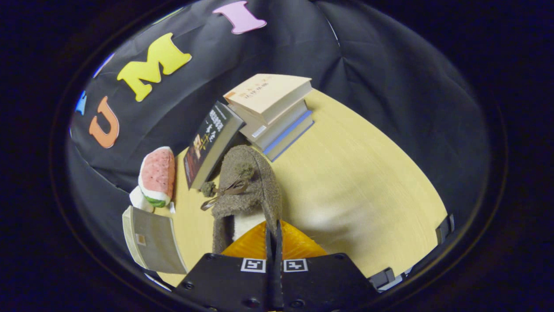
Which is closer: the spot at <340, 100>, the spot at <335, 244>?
The spot at <335, 244>
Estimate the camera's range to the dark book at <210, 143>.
340 millimeters
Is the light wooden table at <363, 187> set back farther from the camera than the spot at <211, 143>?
No
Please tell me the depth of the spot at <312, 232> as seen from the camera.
211 millimeters
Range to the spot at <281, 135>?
342 millimeters
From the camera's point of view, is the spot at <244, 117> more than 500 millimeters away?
No
